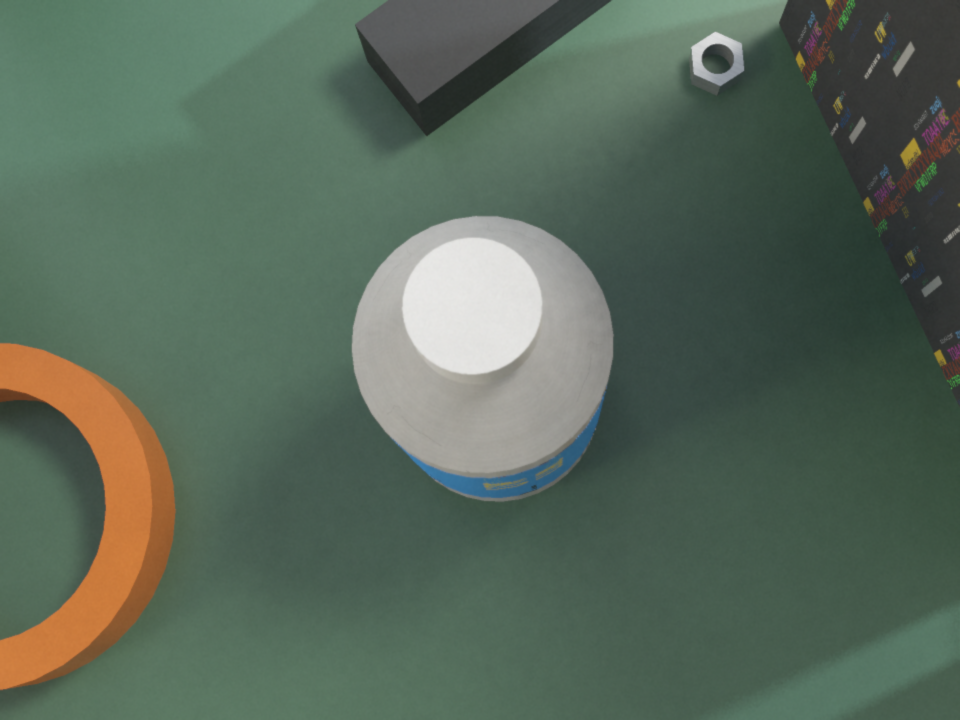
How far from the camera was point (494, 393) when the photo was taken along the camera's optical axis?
0.294 m

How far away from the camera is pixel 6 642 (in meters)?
0.378

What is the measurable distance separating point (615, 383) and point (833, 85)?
0.114 meters

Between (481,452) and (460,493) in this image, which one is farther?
(460,493)

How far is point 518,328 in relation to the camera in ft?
0.908

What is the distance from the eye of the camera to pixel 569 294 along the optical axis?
0.306m

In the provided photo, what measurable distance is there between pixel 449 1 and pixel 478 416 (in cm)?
16.2

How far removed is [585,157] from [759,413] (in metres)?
0.100

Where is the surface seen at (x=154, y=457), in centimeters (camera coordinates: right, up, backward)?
(-10.0, -3.0, -39.6)

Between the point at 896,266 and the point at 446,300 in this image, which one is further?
the point at 896,266

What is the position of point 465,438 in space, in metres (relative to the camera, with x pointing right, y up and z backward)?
(-0.003, -0.018, -0.304)

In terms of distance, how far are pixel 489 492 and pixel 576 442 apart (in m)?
0.044

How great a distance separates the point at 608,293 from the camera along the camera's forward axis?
1.353 ft

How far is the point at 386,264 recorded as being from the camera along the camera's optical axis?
0.321 metres

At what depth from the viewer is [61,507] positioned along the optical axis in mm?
409

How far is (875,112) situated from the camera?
374mm

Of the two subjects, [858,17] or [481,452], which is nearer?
[481,452]
